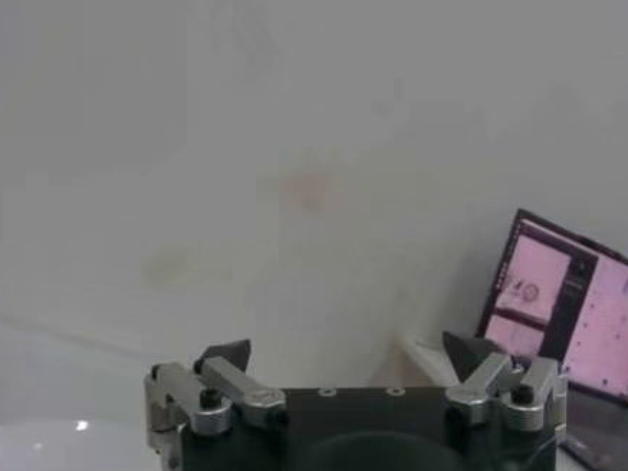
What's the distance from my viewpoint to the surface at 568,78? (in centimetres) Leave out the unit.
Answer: 80.3
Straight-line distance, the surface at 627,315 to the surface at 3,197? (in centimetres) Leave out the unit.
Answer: 99.6
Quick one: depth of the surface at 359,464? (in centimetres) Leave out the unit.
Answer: 12.6
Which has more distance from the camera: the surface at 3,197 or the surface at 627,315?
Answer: surface at 627,315
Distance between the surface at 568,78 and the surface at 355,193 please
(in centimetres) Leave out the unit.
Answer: 43.2
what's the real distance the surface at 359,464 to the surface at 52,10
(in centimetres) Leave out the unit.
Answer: 71.9
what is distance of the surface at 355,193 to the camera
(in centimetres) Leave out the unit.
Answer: 74.8
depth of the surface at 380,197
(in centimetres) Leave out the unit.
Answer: 75.7
